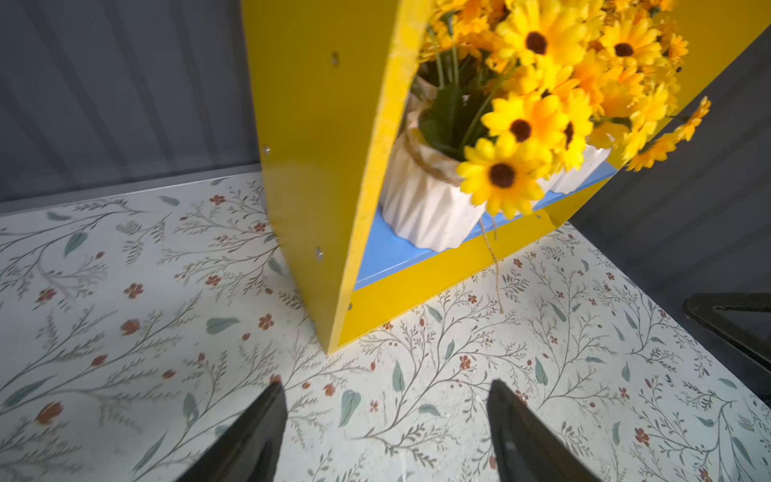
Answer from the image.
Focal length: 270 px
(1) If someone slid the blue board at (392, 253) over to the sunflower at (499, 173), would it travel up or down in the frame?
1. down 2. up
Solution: 2
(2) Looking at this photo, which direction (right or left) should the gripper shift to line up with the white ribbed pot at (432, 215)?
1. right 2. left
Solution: 1
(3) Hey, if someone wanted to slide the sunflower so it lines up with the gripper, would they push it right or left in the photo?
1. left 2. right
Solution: 1
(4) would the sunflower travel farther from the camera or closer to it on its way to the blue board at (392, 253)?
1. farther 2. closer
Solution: 1
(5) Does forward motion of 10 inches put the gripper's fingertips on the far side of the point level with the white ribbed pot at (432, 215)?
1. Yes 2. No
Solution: 1
